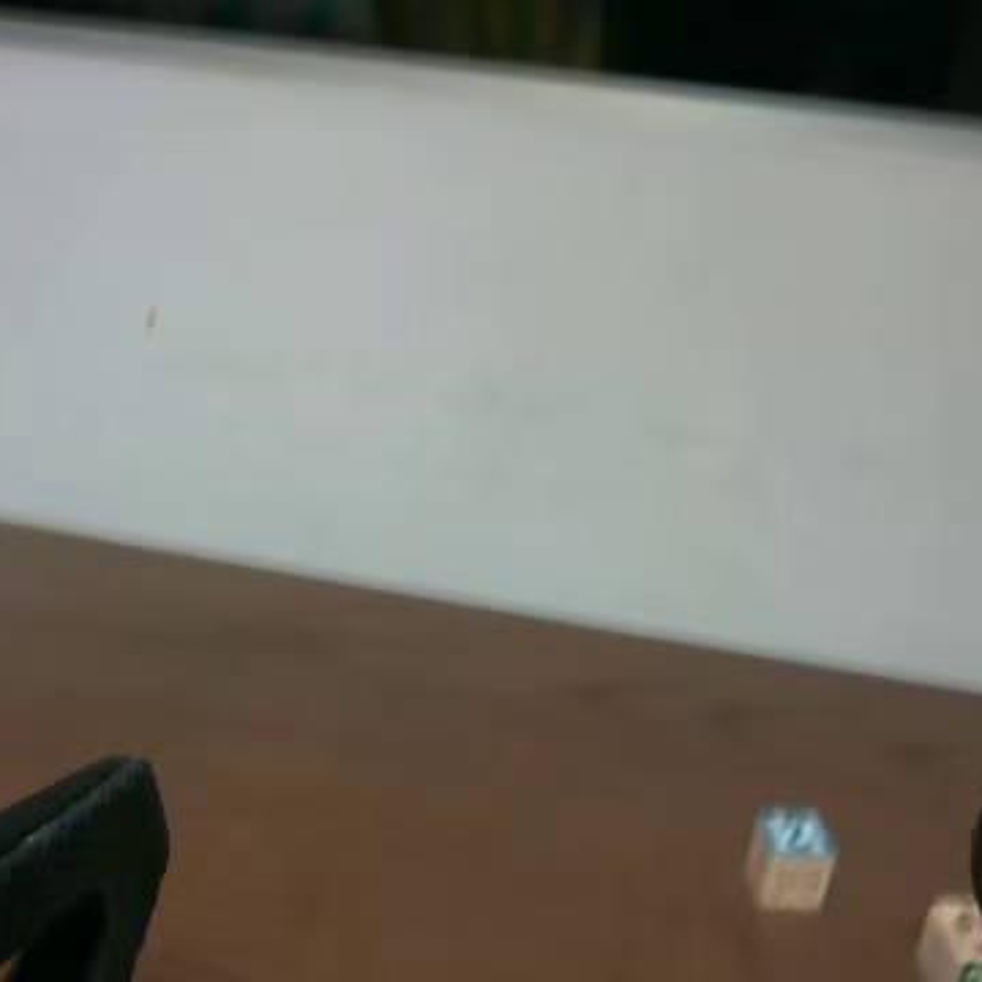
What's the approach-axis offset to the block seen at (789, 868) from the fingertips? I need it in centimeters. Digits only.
21.4
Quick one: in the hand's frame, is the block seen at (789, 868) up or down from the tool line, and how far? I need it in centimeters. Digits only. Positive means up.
-25.7
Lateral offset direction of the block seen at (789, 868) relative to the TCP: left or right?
right
